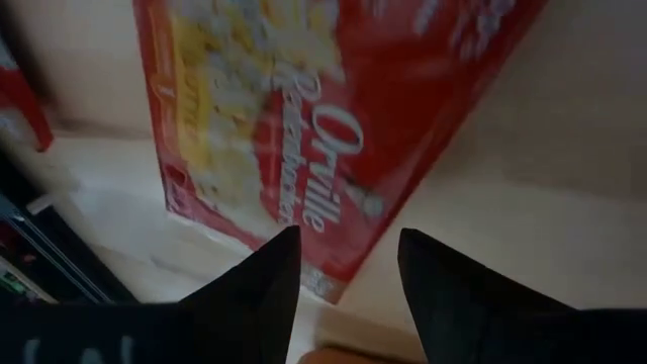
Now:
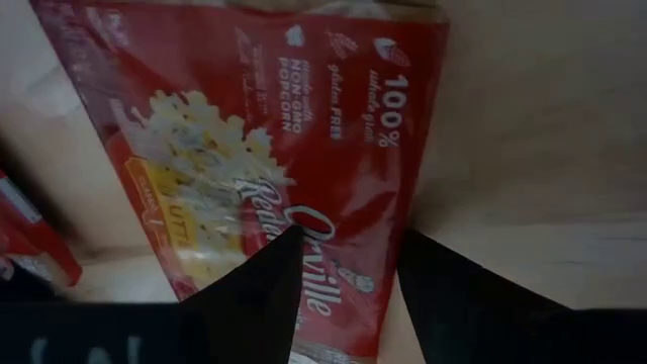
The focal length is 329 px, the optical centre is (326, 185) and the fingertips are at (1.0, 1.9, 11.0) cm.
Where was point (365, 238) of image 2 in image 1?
[394, 158]
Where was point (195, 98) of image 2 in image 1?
out of view
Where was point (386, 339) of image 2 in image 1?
[368, 265]
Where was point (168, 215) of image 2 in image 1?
[182, 86]
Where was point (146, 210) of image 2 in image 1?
[157, 74]
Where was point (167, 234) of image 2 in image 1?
[174, 107]
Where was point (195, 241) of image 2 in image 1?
[204, 122]
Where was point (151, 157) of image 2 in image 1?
[184, 8]
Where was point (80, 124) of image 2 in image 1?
out of view
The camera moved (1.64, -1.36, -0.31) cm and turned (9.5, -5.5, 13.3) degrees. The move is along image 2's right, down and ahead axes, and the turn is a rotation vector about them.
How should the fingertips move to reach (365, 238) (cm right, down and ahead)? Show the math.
Match in image 1: (394, 158)
Lens distortion: small
Without the rotation = (394, 158) rotated by (-9.5, 5.5, -13.3) degrees = (425, 193)
Shift in x = 425 − 365 = 60 px
Pixels from centre = 425 − 326 = 99 px
Depth = (focal length × move right − pixels from centre × move ahead) ÷ shift = (329 × 1.64 − 99 × (-0.31)) ÷ 60 = (539.56 − (-30.69)) ÷ 60 = 570.25 ÷ 60 = 9.5 cm
Right of the camera = (x − centre x) × depth ÷ focal length = (365 − 326) × 9.5 ÷ 329 = 1.1 cm
Down from the camera = (y − centre y) × depth ÷ focal length = (238 − 185) × 9.5 ÷ 329 = 1.5 cm
Offset = (right, down, depth) − fingertips = (1.1, 1.5, 9.5) − (1.0, 1.9, 11.0) = (0.1, -0.4, -1.5) cm
If I closed now, would that point be between the fingertips? yes
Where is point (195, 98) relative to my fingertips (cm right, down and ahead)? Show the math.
Match in image 1: out of view, so can't triangulate
Estimated depth ≈ 9.0 cm
Right of the camera = (x − centre x) × depth ÷ focal length = (195 − 326) × 9.0 ÷ 329 = -3.6 cm
Down from the camera = (y − centre y) × depth ÷ focal length = (98 − 185) × 9.0 ÷ 329 = -2.4 cm
Offset = (right, down, depth) − fingertips = (-3.6, -2.4, 9.0) − (1.0, 1.9, 11.0) = (-4.6, -4.3, -2.0) cm
If I closed now, would that point be between the fingertips? no
